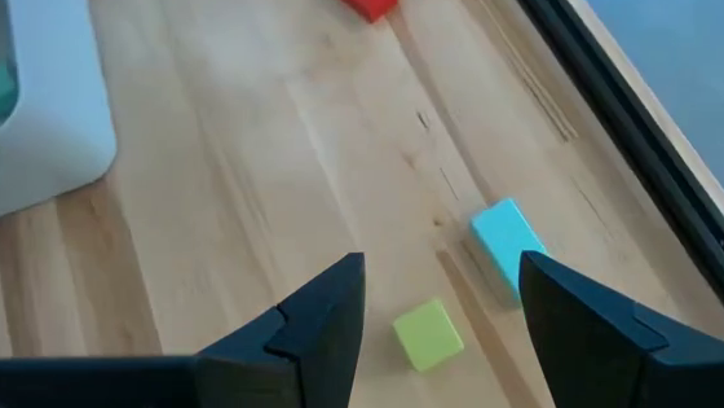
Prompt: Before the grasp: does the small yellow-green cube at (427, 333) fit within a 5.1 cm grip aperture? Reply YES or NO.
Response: YES

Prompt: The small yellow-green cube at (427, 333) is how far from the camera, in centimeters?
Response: Around 22.9 cm

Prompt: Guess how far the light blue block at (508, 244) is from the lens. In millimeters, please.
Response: Around 257 mm

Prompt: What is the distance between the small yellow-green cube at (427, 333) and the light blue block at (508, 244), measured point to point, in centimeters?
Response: Around 7.4 cm

